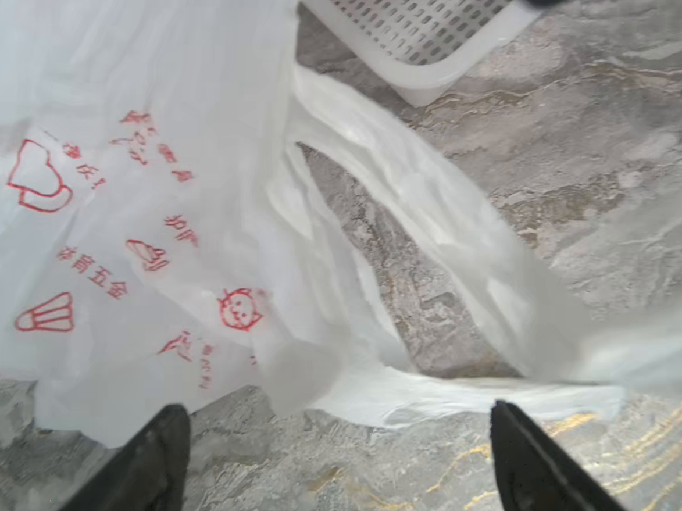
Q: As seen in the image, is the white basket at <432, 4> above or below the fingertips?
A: above
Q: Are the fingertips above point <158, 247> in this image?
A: no
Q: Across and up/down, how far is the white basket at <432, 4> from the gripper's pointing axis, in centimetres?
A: 8.4 right, 8.1 up
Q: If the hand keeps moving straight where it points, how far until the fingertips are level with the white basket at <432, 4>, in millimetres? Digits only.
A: 336
